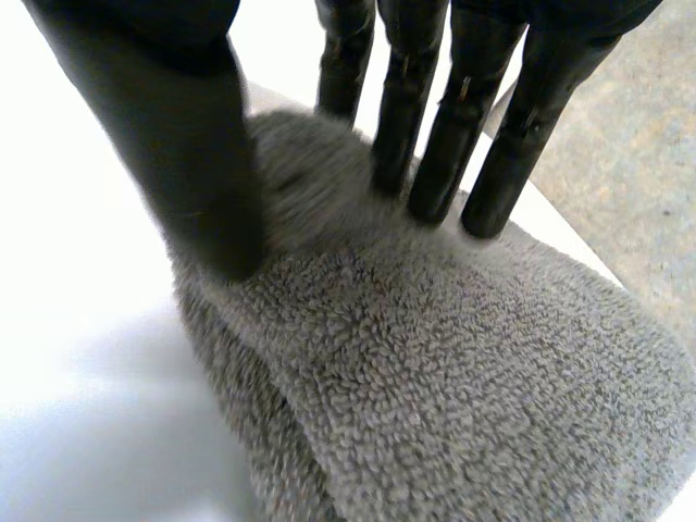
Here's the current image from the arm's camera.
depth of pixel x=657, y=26 61.0 cm.
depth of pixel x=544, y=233 58.5 cm.
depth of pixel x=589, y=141 65.6 cm.
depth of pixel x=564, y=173 67.9 cm.
